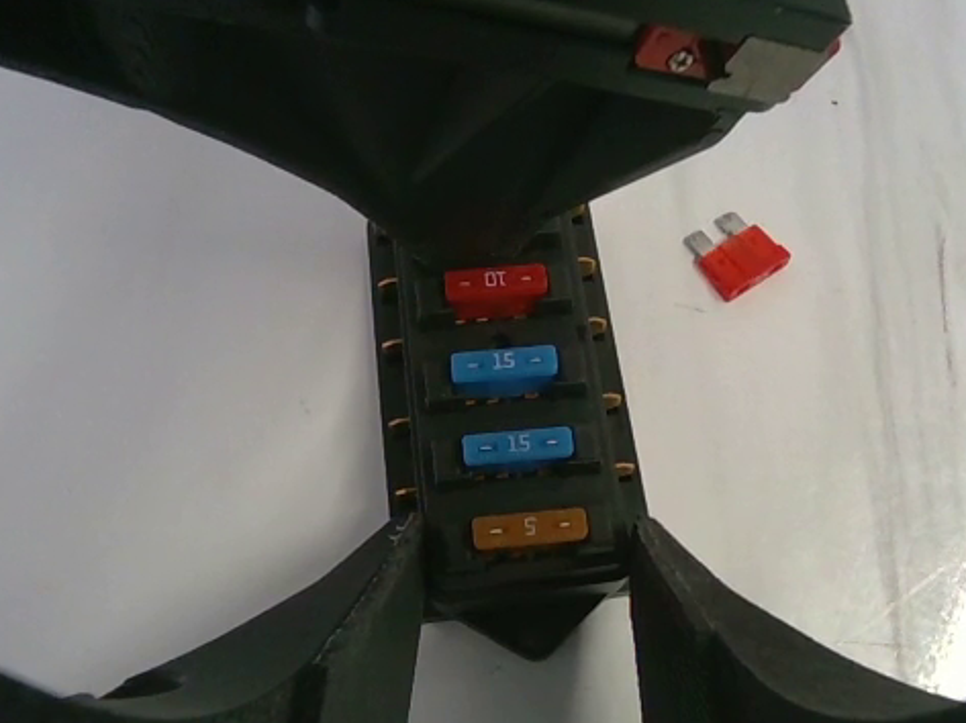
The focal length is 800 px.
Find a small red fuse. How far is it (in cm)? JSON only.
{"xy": [746, 258], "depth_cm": 18.4}
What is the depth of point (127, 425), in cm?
17.2
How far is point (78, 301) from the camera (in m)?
0.181
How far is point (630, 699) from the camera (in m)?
0.157
